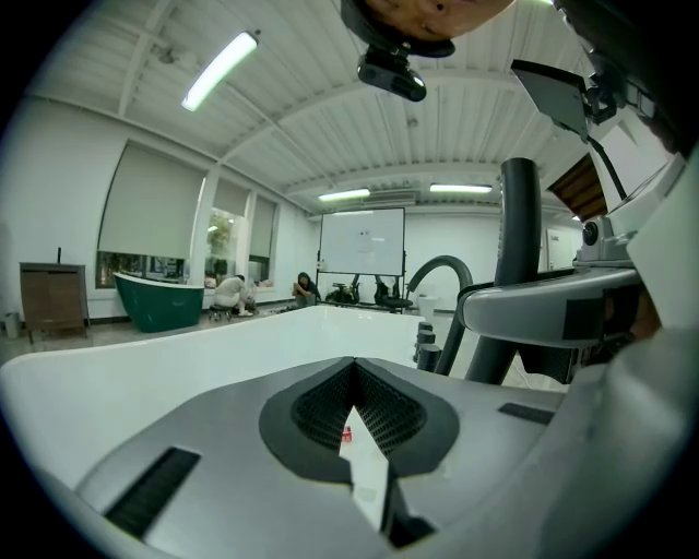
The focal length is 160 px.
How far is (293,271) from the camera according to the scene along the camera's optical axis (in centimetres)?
421.2

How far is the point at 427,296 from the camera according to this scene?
11.948ft

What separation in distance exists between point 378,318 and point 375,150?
263.3cm

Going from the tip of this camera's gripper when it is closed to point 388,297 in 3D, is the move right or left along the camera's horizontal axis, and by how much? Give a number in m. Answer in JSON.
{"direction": "right", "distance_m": 0.584}

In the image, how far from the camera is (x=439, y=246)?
11.680 feet

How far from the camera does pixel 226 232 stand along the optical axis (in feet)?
8.692

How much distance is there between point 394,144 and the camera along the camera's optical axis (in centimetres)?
207.4

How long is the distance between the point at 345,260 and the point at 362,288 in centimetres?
206.4

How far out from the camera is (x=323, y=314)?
1.028 metres

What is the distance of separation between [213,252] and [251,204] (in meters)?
1.232

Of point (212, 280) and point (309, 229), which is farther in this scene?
point (309, 229)

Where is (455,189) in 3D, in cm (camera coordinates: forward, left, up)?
(246.3, -186.0, 157.2)

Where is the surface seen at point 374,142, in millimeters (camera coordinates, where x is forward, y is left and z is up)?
(2070, -329, 2036)

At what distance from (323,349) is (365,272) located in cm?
130.3

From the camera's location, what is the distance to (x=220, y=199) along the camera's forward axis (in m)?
2.343

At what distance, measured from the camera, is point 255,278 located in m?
3.379

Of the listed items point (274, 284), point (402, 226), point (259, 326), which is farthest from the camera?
point (274, 284)

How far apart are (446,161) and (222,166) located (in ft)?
12.884

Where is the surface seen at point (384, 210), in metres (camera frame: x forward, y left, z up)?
(2.025, -0.424, 0.866)

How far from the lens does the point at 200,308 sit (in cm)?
174.3

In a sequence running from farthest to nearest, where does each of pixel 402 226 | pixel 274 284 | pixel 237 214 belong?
pixel 274 284 > pixel 237 214 > pixel 402 226

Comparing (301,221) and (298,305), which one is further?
(301,221)

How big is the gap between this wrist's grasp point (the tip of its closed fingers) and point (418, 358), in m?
0.252

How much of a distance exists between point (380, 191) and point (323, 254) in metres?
2.028

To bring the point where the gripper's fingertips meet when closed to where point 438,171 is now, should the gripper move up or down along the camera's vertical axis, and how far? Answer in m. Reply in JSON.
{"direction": "up", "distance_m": 1.814}

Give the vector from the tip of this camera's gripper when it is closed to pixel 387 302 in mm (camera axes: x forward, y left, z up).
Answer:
(2306, -515, -340)

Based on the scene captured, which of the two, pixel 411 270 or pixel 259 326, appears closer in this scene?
pixel 259 326
